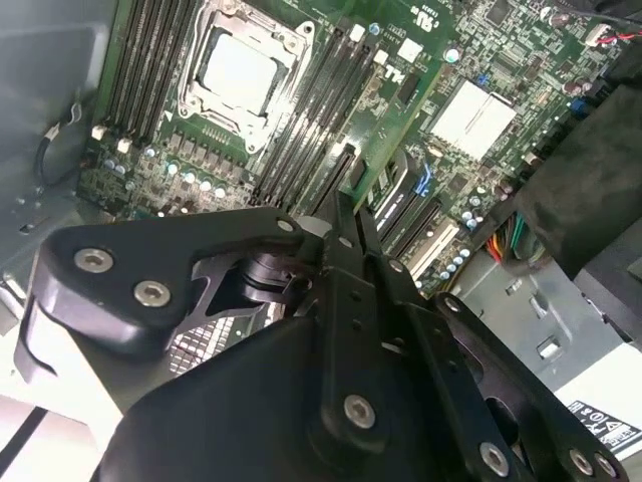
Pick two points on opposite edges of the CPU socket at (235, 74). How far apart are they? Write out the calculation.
Actual span ≈ 7.7 cm
Endpoints: (187, 61), (294, 91)
Span in the image = √((294 − 187)² + (91 − 61)²) = 111 px
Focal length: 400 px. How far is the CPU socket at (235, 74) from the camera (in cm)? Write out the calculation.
Distance = focal length × actual span / span in the image = 400 × 7.7 / 111 = 27.7 cm
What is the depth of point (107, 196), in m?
0.340
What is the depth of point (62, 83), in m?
0.255
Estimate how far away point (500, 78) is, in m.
0.270
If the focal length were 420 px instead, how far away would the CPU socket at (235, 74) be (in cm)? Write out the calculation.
Distance = focal length × actual span / span in the image = 420 × 7.7 / 111 = 29.1 cm
